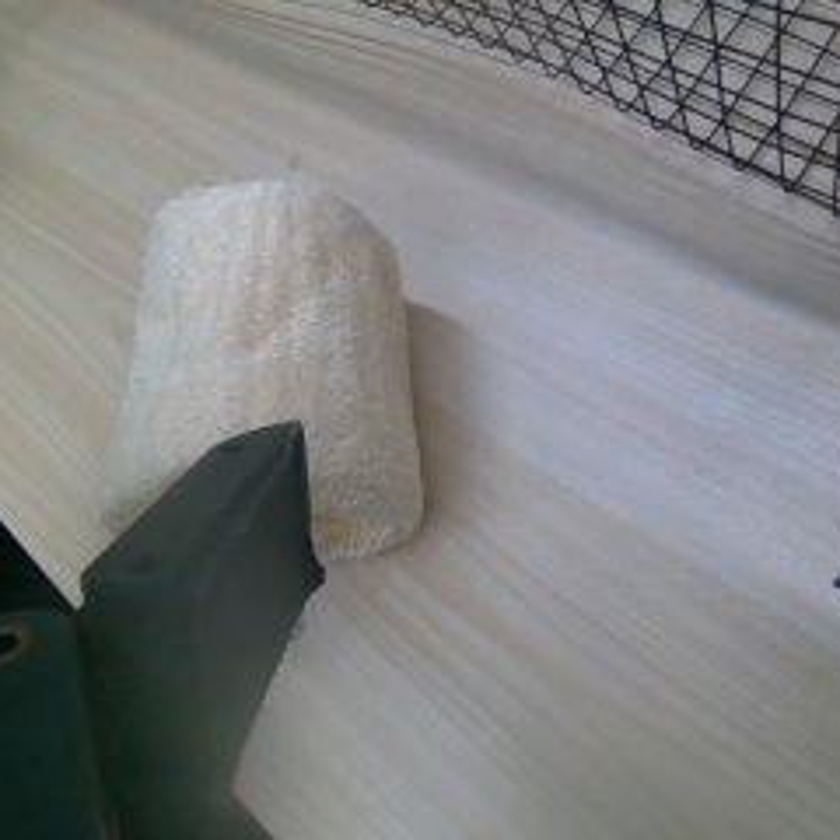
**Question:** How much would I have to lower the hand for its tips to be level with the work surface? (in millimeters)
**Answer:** 66

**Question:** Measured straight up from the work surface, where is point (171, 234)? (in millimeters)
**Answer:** 59

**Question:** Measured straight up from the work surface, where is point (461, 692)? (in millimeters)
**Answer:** 0

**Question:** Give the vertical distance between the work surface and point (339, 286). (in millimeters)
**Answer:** 45

